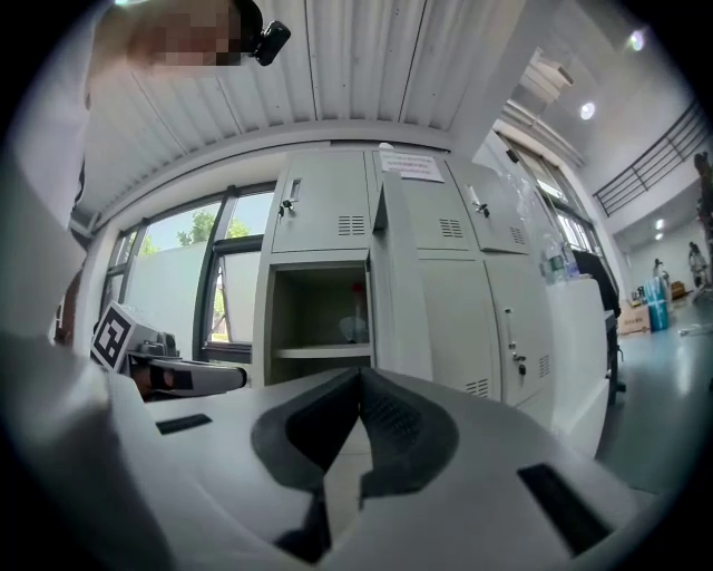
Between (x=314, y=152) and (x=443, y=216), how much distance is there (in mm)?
506

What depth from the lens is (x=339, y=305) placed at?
2.326ft

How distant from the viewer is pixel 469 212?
1.506ft

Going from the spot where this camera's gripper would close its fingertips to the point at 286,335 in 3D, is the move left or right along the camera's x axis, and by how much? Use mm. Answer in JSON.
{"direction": "left", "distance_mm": 220}

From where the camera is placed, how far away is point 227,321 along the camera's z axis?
1.158 metres

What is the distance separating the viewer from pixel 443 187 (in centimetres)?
48.6

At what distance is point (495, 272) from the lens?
405 millimetres

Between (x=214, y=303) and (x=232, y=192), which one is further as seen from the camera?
(x=232, y=192)

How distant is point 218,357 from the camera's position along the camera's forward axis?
960mm

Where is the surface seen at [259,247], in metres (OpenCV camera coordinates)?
(-0.773, -0.296, 1.176)

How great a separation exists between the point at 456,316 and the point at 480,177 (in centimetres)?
58.5

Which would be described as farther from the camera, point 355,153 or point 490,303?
point 355,153

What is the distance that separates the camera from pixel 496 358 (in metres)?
0.340

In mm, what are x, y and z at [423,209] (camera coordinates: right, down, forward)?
(192, -225, 455)

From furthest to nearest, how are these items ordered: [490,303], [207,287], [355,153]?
[207,287]
[355,153]
[490,303]

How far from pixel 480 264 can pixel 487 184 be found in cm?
39.4

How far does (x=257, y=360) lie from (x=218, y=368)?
21.5 cm

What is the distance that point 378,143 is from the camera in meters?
1.200

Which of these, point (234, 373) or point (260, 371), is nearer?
point (234, 373)

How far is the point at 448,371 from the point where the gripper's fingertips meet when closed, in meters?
0.342

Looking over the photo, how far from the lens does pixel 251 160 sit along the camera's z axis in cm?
110.6

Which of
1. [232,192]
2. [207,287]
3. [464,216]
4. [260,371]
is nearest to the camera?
[260,371]

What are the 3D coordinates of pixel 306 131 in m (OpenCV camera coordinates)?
(-0.419, -1.245, 1.045)

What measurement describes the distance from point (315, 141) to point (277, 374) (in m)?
1.636

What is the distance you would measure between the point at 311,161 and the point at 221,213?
1307 mm

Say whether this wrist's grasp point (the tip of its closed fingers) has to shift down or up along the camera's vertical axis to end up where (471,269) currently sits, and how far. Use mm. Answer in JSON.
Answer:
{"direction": "up", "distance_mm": 96}

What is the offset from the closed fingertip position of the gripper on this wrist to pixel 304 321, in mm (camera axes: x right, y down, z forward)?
(-221, 100, 574)
